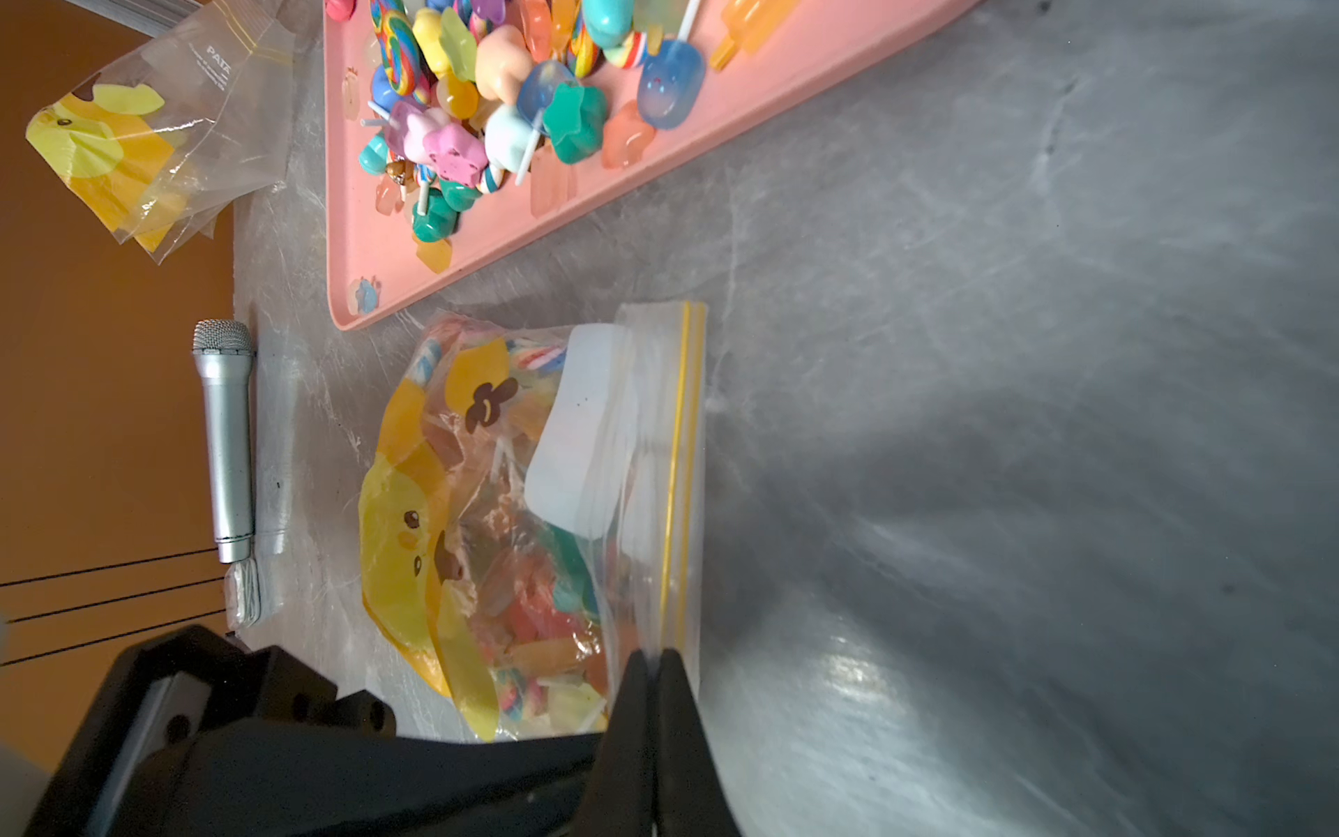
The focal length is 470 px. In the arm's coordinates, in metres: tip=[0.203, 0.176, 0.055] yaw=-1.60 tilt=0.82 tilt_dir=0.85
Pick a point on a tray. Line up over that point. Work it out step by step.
Tray: at (820, 47)
Going straight down, the gripper lands at: (764, 607)
Gap right in the picture: about 0.017 m
Gap up in the picture: about 0.137 m
Picture right, in the arm's axes = (cos(yaw), sin(yaw)) = (cos(-1.60), sin(-1.60)) = (-0.029, -1.000)
Picture up, in the arm's axes = (-sin(yaw), cos(yaw)) = (1.000, -0.029)
Move = gap right * picture right + gap up * picture up = 0.017 * (-0.029, -1.000) + 0.137 * (1.000, -0.029) = (0.137, -0.021) m
Target = tip + move = (0.203, 0.176) + (0.137, -0.021) = (0.340, 0.155) m
Distance to move = sqrt(0.137^2 + (-0.021)^2) = 0.139 m
Lined up before the move (within 0.02 m)? 0.139 >= 0.02, so no
